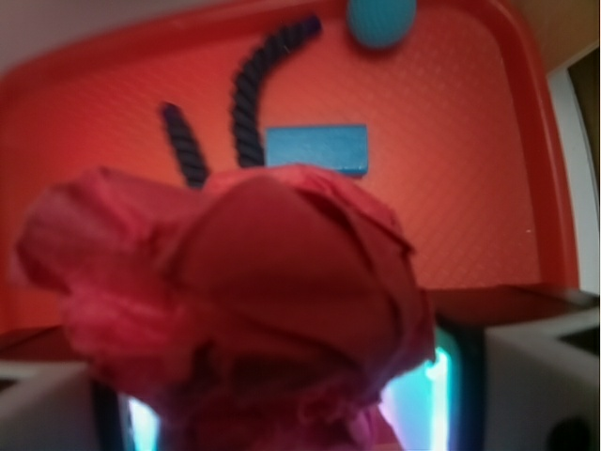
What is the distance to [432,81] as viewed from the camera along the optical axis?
0.198 meters

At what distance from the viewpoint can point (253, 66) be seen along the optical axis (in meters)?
0.203

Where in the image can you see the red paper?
[236, 300]

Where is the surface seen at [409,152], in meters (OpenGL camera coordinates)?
(0.081, 0.050, -0.199)

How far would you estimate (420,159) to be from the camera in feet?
0.651

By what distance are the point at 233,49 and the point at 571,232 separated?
0.816 ft

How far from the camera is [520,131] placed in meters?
0.191

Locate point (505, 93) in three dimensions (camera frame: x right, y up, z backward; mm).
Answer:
(146, 91, -193)

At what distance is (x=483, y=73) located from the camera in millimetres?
195

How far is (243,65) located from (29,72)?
0.538ft

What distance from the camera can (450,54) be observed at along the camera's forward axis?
197 mm

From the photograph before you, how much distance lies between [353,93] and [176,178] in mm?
133

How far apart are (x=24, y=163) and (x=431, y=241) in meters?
0.300

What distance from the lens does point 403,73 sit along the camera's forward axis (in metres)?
0.200

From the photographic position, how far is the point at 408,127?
0.654ft
